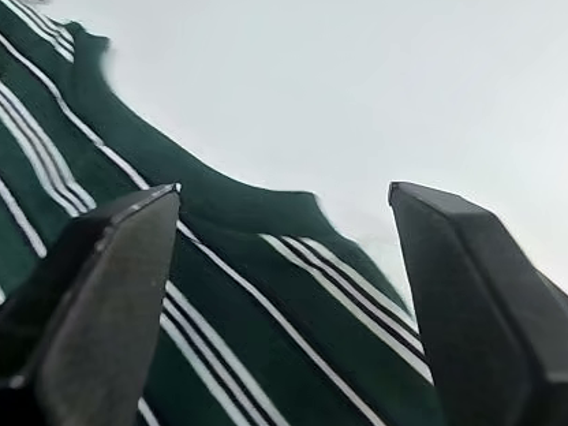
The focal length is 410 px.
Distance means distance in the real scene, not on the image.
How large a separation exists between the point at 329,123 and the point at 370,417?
100mm

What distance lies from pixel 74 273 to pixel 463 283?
6.0 centimetres

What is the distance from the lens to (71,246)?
0.220 ft

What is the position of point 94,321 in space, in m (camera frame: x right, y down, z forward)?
(-0.028, 0.016, 0.062)

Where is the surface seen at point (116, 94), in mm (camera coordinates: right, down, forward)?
(-74, -52, 178)

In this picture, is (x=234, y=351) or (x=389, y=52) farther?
(x=389, y=52)

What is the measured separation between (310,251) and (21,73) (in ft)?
0.535

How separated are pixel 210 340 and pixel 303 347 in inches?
1.11

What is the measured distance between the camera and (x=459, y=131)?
0.493ft

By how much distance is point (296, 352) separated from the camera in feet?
0.399

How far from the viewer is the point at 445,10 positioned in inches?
7.31

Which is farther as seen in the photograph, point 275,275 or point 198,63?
point 198,63

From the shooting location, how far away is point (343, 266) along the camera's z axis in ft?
0.435

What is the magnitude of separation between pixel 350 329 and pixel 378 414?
0.073 ft

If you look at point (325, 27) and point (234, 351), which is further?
point (325, 27)

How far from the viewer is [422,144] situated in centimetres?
15.0

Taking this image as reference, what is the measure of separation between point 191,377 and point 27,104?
14.3 cm

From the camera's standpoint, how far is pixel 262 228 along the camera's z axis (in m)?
0.143

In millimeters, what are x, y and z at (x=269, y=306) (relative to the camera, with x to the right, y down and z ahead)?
(-4, 29, 129)

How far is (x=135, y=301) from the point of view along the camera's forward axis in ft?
0.255

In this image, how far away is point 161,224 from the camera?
9.1 centimetres
